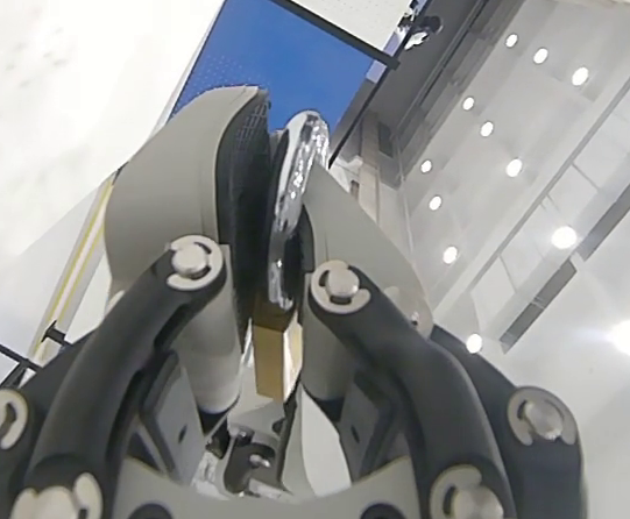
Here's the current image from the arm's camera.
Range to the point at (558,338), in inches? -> About 325 in.
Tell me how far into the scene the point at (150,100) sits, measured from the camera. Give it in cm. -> About 56 cm.
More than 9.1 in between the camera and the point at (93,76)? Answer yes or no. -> Yes.
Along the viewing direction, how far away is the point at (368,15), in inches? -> About 117 in.
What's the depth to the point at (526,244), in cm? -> About 870 cm.
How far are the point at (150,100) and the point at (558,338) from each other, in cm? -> About 858 cm.
